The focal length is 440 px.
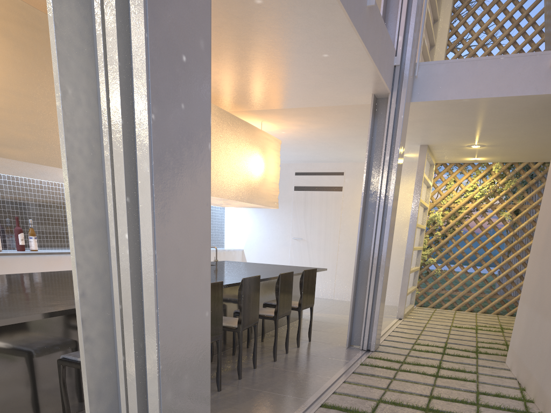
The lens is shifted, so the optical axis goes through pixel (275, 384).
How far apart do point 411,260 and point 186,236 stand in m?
2.99

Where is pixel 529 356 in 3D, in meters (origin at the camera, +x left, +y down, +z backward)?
(-1.10, -0.12, -1.91)

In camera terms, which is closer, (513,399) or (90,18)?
(90,18)

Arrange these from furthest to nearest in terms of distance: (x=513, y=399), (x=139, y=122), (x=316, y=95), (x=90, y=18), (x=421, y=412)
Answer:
1. (x=316, y=95)
2. (x=513, y=399)
3. (x=421, y=412)
4. (x=90, y=18)
5. (x=139, y=122)

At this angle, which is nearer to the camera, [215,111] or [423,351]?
[215,111]

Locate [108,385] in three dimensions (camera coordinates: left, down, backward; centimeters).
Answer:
(30, 0, -79)

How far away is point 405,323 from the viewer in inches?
130

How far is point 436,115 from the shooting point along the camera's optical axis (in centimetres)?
237

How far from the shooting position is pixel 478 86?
2.05m

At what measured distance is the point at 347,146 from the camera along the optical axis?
3.29 meters

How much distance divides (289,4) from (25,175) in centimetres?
119

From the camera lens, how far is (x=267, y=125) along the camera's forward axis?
278 cm

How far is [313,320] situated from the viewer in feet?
10.6

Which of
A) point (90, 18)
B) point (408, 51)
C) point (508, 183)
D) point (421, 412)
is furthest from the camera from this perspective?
point (508, 183)

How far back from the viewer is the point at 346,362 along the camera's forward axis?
2.19 metres

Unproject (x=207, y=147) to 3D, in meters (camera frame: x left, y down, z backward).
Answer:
(0.11, -0.37, -0.68)

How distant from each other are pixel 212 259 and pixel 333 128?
1702mm

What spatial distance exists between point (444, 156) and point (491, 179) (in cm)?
54

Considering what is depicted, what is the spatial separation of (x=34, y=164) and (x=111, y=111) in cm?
156

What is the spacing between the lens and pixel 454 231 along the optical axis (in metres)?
3.94

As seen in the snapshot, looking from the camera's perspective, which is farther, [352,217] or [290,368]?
[352,217]

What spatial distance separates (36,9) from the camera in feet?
4.20

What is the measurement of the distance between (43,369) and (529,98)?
92.6 inches
